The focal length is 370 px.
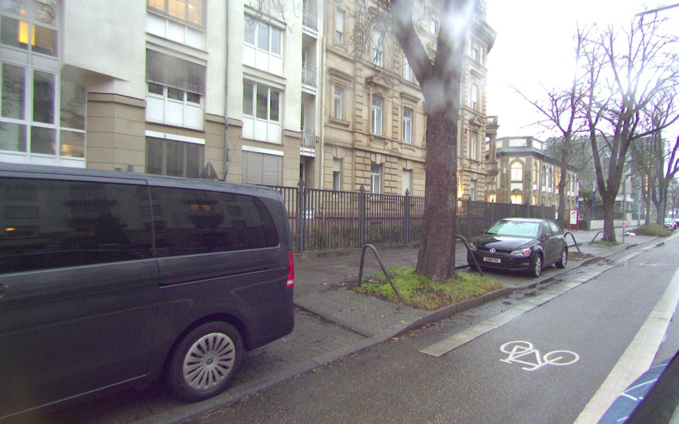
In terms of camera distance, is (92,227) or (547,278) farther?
(547,278)

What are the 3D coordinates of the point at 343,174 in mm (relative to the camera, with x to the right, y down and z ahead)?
(210, -1954, 19780)

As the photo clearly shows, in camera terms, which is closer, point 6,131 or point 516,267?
point 516,267

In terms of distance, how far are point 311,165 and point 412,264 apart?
10839 millimetres

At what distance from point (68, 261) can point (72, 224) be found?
25 cm

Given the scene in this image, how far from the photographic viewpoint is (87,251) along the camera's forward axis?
2476 mm

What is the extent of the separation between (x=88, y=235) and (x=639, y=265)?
14.4 m

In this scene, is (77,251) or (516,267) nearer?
(77,251)

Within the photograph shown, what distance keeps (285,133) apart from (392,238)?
7037 millimetres

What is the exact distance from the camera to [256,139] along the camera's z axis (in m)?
15.9

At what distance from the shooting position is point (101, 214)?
258cm

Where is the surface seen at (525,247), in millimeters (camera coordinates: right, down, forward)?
(4578, 836, 9135)

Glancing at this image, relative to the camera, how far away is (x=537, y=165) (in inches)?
1646

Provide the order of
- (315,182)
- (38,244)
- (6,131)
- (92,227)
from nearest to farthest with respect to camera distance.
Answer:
(38,244)
(92,227)
(6,131)
(315,182)

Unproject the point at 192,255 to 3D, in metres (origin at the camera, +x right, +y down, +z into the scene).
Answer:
(-1.18, 0.33, 2.95)

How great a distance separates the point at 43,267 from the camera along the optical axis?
2297mm

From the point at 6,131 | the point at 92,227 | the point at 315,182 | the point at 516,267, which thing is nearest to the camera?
the point at 92,227

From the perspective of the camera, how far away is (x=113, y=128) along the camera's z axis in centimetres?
1208

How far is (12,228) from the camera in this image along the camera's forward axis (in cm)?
221

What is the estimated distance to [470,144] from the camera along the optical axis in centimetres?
2960

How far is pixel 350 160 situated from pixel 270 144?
5.16 metres

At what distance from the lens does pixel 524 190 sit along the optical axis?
132 feet

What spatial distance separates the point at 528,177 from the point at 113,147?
39.5 metres
